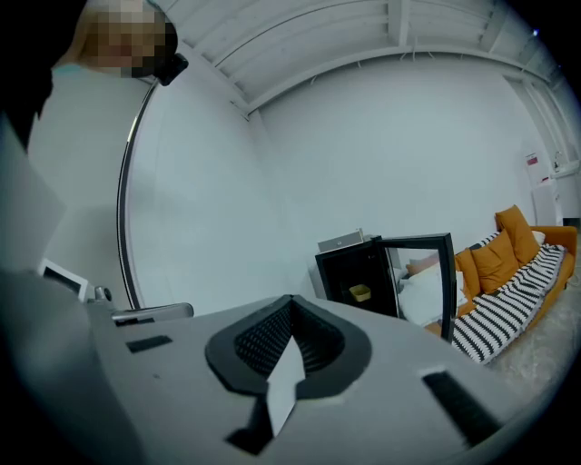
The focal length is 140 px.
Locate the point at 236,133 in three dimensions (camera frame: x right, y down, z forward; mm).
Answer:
(-511, -888, 1069)

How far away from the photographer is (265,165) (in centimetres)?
125.6

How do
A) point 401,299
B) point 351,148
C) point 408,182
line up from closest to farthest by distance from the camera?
point 401,299
point 408,182
point 351,148

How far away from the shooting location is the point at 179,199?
0.49 metres

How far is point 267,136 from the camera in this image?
127.3 centimetres

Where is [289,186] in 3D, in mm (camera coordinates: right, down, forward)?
(-22, -382, 1183)

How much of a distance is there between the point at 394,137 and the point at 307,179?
2.713 feet

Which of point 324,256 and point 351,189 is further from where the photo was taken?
point 351,189

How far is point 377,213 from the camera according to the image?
3.007 ft

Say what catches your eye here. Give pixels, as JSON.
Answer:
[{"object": "small yellow container", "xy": [360, 292]}]

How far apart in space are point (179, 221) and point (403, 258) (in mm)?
958

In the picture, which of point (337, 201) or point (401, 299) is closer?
point (401, 299)

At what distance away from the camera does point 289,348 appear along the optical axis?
2.423ft

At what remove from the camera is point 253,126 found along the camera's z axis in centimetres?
133.2

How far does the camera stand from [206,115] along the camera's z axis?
76.7cm

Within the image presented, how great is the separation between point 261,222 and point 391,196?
995 millimetres

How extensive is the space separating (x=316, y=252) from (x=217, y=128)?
4.158 feet

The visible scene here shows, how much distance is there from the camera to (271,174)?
1.23 m
